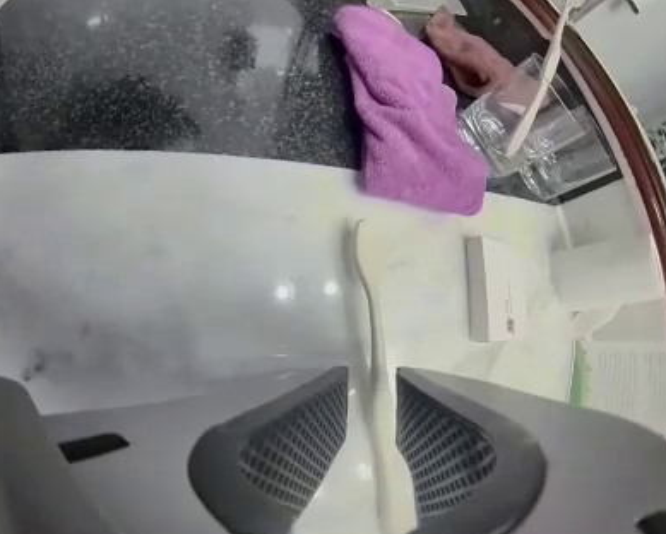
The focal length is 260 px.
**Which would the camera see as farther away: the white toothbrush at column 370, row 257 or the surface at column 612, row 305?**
The surface at column 612, row 305 is further away.

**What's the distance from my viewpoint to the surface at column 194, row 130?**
It's 11.8 centimetres away.

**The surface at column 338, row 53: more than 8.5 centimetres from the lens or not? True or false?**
True

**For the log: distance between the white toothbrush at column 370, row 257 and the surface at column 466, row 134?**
Around 15.4 centimetres, point to point.

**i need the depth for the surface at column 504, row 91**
It's roughly 14.2 centimetres from the lens.

